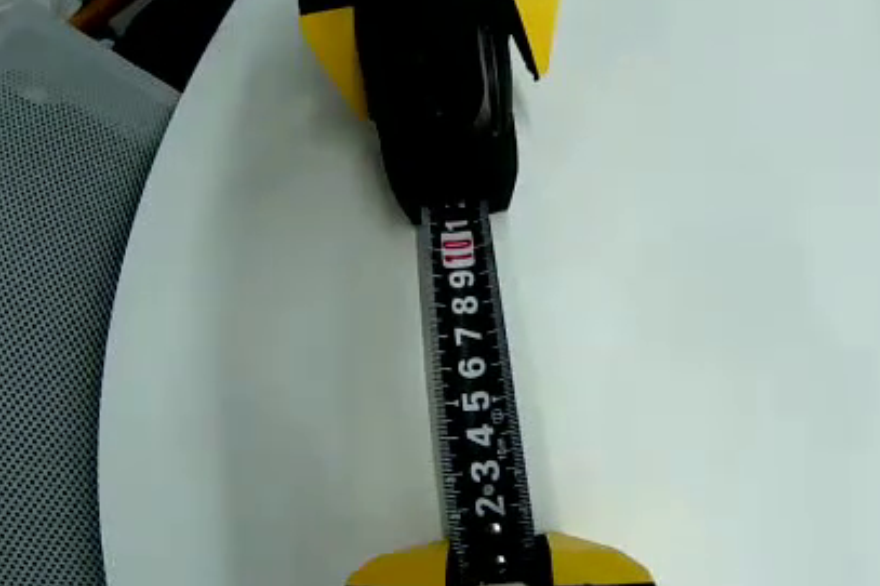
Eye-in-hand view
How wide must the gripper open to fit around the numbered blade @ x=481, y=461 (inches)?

0.9 inches

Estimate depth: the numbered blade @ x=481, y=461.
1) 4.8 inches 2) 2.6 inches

1

